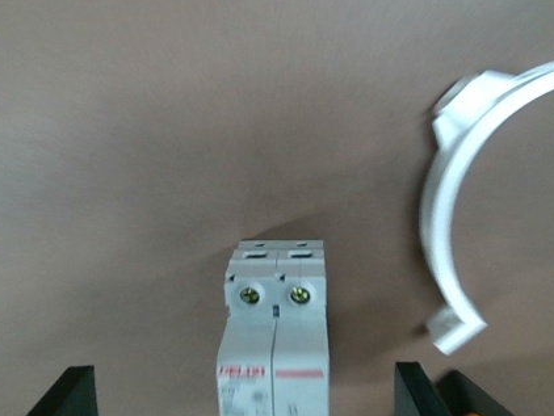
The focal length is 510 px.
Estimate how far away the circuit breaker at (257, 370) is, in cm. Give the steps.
Real size: about 3.6 cm
Opposite edges: (217, 371), (328, 370)
Size in pixels = sqrt((328 - 217)^2 + (371 - 370)^2) = 111 px
Distance = focal length * real size / size in pixels = 510 * 3.6 / 111 = 16.5 cm
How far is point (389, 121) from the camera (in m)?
0.20
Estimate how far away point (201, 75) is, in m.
0.20
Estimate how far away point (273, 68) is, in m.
0.20
